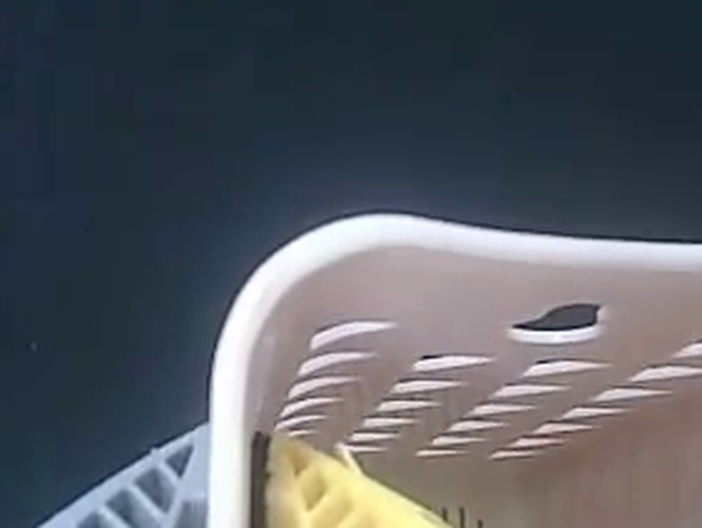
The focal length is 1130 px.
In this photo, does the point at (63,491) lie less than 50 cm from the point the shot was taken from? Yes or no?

yes

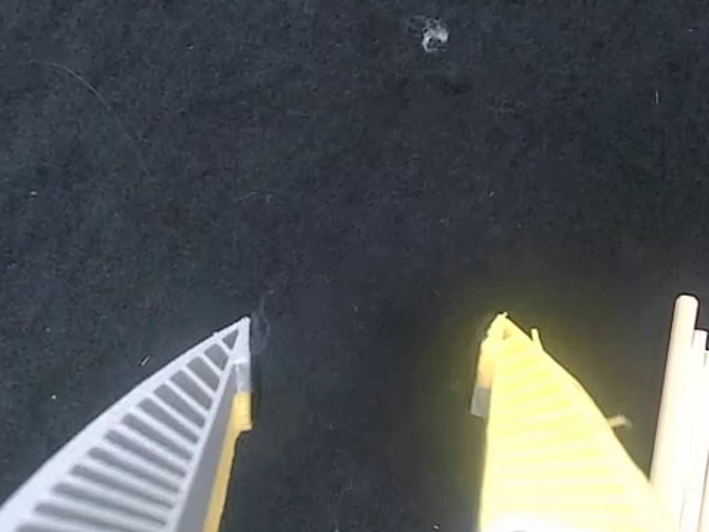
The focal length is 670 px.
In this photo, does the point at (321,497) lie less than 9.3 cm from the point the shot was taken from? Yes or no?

no

